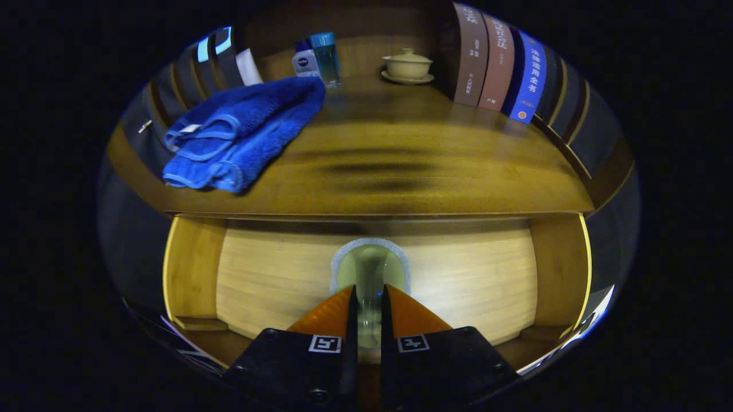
The distance from the folded blue towel located at (240, 134) to the worktop located at (401, 166) is 0.138 metres.
As for the surface at (516, 240) and the folded blue towel located at (240, 134), the farther away is the surface at (516, 240).
Measured from the camera, the closer of the worktop located at (401, 166) and the open drawer located at (275, 274) is the worktop.
The surface at (467, 157) sits 0.134 metres from the camera.
In terms of distance to the camera, between the surface at (423, 250) and the surface at (350, 82) the larger belongs to the surface at (350, 82).
The surface at (525, 198) sits 0.109 metres from the camera.
The surface at (258, 211) sits 0.121 metres from the camera.
